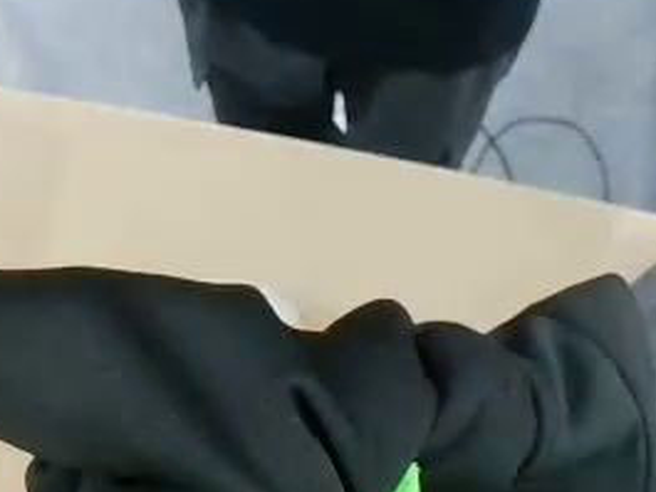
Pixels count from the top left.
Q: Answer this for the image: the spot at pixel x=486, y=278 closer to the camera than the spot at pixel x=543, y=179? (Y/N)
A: Y
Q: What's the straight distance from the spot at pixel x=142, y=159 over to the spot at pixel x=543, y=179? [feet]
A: approximately 3.7 ft
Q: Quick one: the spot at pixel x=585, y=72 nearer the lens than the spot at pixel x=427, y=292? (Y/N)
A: N
